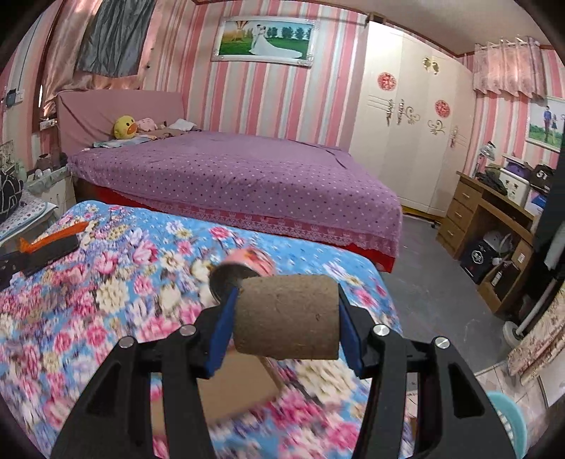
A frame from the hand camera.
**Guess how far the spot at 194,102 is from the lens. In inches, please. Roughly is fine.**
96 inches

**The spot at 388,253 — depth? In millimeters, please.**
946 millimeters

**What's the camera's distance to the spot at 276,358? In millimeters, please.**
98 millimeters

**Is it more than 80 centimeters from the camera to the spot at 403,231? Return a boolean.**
True

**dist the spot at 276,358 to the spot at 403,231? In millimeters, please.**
2101 millimeters

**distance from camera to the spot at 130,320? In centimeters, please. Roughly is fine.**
21 centimeters

